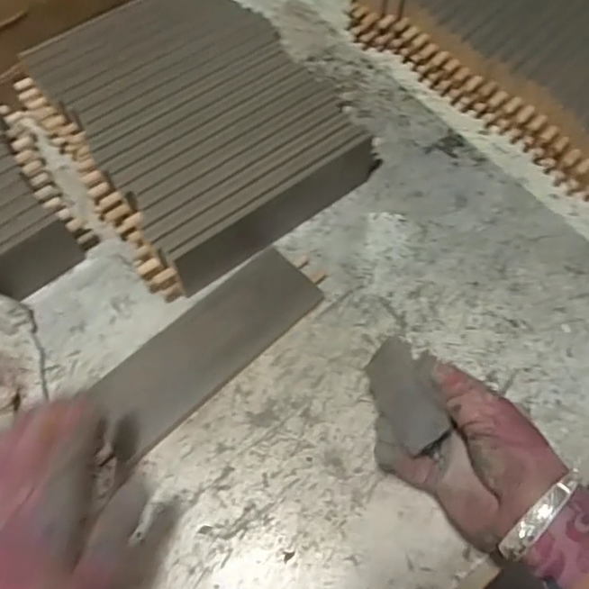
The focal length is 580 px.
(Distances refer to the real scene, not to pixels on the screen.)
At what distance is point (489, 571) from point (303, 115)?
38.5cm

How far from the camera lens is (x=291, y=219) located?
0.516 m

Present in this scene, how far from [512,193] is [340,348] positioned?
0.229 m

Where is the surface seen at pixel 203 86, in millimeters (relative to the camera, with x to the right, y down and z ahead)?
(-82, -188, 520)

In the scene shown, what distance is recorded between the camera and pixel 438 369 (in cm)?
35.7

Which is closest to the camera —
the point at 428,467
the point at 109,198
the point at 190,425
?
the point at 428,467

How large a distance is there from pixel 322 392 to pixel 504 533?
0.173 meters

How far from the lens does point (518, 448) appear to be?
1.070 ft

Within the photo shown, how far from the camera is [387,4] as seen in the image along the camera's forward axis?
0.609 metres

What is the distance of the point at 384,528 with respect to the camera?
0.410 m

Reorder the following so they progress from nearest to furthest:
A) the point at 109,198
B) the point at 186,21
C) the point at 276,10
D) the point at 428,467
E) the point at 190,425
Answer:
the point at 428,467
the point at 190,425
the point at 109,198
the point at 186,21
the point at 276,10

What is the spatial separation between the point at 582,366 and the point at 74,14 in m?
0.541

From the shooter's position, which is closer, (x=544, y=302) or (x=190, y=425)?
(x=190, y=425)

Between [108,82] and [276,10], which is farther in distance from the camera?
[276,10]

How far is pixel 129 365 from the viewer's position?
0.450 metres

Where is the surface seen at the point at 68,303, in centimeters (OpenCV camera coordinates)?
(-19.2, 0.8, 49.2)

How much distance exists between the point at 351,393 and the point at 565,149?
310 mm

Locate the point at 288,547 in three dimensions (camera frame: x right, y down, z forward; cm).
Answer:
(-0.4, 17.7, 40.4)

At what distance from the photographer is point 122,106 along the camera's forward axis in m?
0.507

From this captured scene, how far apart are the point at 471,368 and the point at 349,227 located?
164 mm

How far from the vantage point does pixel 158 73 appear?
20.60 inches

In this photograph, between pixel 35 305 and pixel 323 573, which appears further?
pixel 35 305

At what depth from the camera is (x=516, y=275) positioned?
505mm
